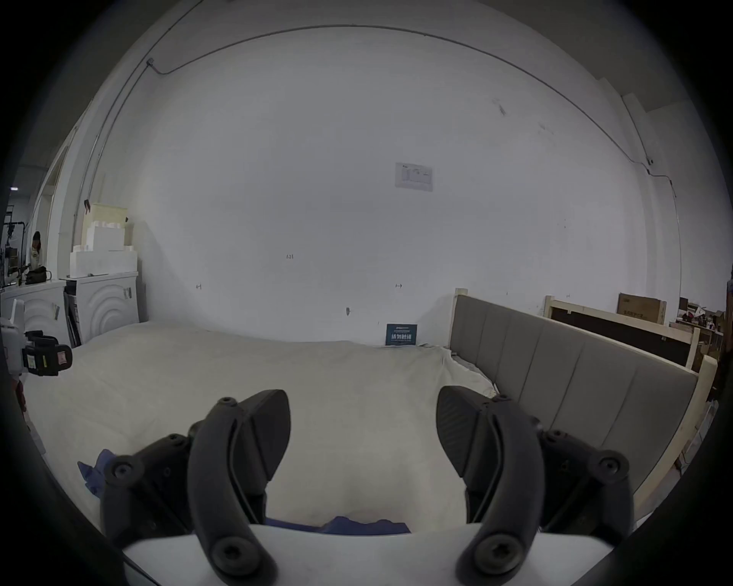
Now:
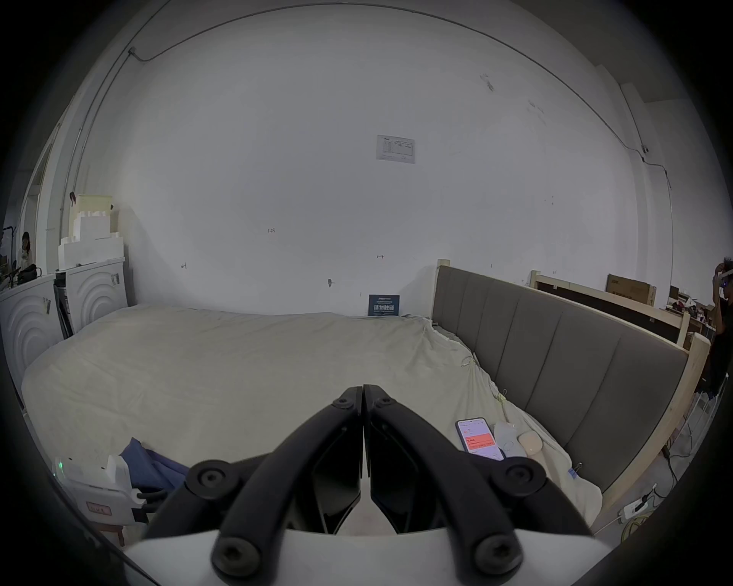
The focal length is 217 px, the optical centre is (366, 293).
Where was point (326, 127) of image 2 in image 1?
[344, 154]
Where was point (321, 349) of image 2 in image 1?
[341, 380]
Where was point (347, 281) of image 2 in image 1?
[365, 310]
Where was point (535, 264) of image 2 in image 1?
[548, 289]
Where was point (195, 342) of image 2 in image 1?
[210, 367]
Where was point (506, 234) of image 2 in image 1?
[521, 261]
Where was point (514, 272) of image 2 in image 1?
[528, 298]
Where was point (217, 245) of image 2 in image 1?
[233, 268]
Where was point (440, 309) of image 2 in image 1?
[458, 339]
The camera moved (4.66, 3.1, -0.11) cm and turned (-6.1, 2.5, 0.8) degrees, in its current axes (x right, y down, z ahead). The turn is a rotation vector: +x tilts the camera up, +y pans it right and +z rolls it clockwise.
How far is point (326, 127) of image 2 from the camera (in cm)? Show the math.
In image 1: (344, 154)
Lens distortion: too large to triangulate
Depth ≈ 98.1 cm
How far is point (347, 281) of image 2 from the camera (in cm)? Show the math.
In image 1: (365, 310)
Lens distortion: small
Corrected for the turn = (365, 310) rotated by (6.1, -2.5, -0.8) degrees = (356, 287)
Disparity in x = 356 − 347 = 9 px, too small to triangulate
Depth ≈ 119.3 cm
